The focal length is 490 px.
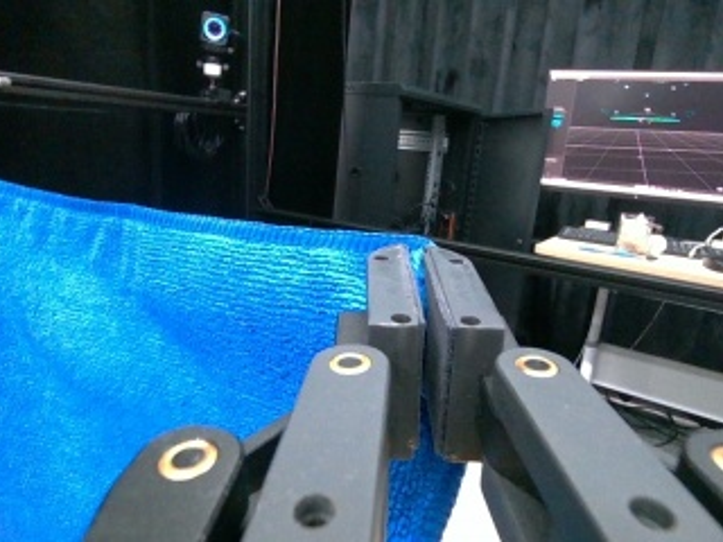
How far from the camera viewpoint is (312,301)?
15.5 centimetres

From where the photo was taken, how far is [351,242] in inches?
6.16

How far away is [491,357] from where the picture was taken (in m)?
0.079

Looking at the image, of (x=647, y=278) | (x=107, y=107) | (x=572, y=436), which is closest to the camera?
(x=572, y=436)

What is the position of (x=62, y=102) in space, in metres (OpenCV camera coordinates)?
(-0.680, -0.383, 1.125)

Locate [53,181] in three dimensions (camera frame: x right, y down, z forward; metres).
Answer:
(-0.760, -0.220, 1.223)

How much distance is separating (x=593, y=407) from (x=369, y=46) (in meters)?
2.547

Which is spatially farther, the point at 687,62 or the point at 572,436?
the point at 687,62

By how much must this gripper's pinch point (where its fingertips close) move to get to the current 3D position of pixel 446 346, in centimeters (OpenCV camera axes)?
(0.2, 0.6, -3.2)

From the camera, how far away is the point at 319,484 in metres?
0.052

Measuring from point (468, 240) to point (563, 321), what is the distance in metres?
0.508

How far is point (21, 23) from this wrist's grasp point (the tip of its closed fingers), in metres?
1.385

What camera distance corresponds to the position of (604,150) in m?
1.455

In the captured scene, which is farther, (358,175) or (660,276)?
(358,175)

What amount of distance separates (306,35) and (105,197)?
0.761 m

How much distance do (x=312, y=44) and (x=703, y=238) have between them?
146.4cm

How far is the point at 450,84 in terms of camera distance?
2.170 metres

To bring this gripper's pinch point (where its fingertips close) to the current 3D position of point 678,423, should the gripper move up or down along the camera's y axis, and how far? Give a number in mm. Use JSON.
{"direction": "down", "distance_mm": 573}

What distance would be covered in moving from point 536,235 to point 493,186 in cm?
34.0

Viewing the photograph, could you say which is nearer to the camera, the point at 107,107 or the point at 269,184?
the point at 107,107

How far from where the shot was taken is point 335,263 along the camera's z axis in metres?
0.156

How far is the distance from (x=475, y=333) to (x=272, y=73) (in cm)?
154.8

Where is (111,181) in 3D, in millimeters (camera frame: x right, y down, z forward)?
(-672, -241, 1335)

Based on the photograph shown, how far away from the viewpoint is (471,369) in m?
0.079

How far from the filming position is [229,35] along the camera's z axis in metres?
1.399

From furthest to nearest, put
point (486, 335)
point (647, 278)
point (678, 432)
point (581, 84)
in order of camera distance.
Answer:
point (678, 432)
point (581, 84)
point (647, 278)
point (486, 335)

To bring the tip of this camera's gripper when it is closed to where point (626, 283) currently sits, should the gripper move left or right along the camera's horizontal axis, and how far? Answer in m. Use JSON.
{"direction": "right", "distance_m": 0.539}
